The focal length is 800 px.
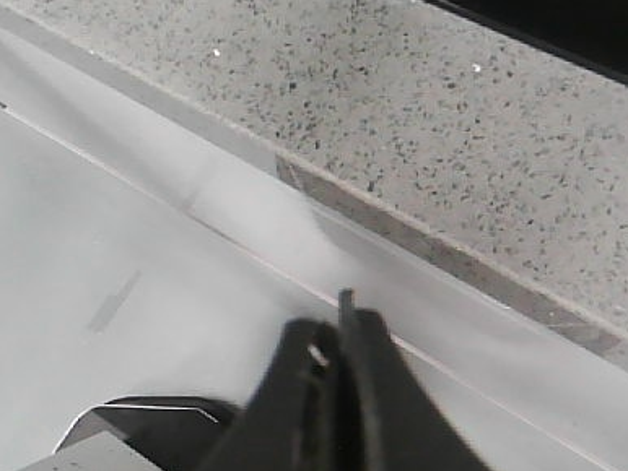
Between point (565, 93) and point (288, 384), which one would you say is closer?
point (288, 384)

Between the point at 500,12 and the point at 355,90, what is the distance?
65 mm

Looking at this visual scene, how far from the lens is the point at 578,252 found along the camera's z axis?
0.279 m

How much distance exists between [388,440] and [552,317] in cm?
22.0

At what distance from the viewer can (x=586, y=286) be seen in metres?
0.275

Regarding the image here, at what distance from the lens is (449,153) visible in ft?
0.982

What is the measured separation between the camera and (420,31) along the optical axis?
1.043 feet

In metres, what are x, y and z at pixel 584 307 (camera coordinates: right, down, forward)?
(0.091, 0.024, 0.273)

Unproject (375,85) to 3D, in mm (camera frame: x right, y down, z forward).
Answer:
(24, -60, 314)

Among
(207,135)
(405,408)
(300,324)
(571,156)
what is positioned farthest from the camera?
(207,135)

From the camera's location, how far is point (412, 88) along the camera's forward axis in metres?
0.311

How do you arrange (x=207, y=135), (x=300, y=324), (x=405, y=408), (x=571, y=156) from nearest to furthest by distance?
(x=405, y=408), (x=300, y=324), (x=571, y=156), (x=207, y=135)

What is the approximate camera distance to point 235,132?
12.64 inches

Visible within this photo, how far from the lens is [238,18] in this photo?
335 millimetres

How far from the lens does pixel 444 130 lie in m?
0.303

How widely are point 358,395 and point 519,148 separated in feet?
0.726

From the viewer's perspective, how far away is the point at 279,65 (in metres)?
0.324

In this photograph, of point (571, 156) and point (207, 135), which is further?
point (207, 135)

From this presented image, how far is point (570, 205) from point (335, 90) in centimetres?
10.0

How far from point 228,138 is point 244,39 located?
0.042 meters

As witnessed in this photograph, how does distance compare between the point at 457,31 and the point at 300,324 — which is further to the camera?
the point at 457,31

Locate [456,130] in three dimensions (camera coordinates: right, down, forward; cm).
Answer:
(5.4, -4.0, 30.2)

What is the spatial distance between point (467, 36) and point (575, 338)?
122mm
